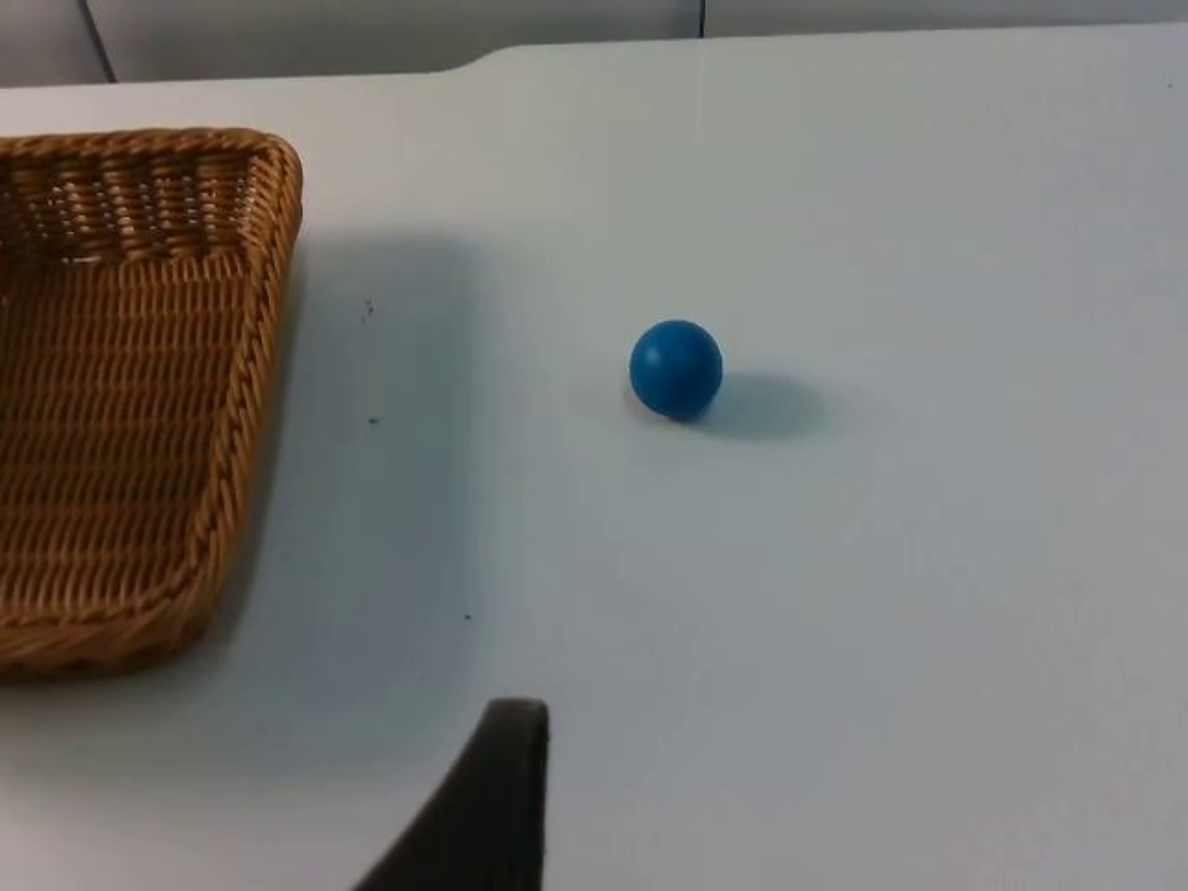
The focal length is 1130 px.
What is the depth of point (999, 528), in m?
0.479
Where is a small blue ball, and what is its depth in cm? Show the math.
Position in the image: (672, 368)
Edge pixels: (653, 412), (697, 326)
Size in pixels = sqrt((697 - 653)**2 + (412 - 326)**2) = 97 px
Actual size ~ 4.3 cm
Depth = focal length * actual size / size in pixels = 1130 * 4.3 / 97 = 50.1 cm
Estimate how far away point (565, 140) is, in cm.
67.4
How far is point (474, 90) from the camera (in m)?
0.712
